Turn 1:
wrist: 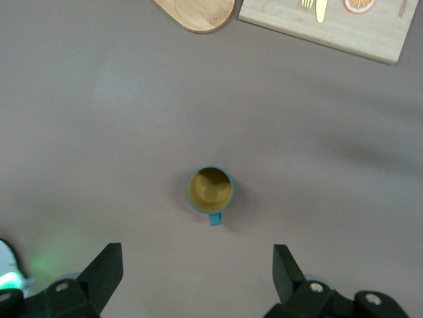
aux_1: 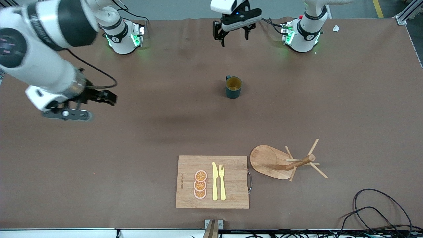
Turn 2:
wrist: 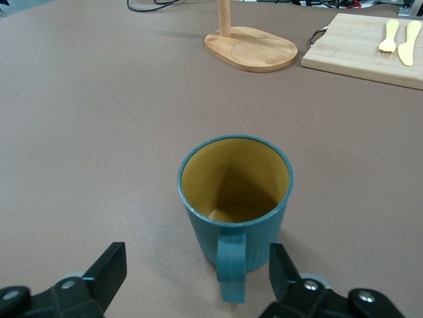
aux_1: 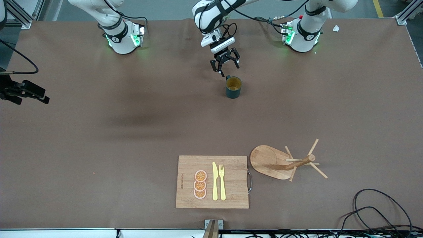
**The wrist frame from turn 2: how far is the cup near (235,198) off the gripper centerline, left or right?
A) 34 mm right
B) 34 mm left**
A

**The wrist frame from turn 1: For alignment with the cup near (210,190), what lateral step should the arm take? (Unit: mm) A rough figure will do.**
3 mm right

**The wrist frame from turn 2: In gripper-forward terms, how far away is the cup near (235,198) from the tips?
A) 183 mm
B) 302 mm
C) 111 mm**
C

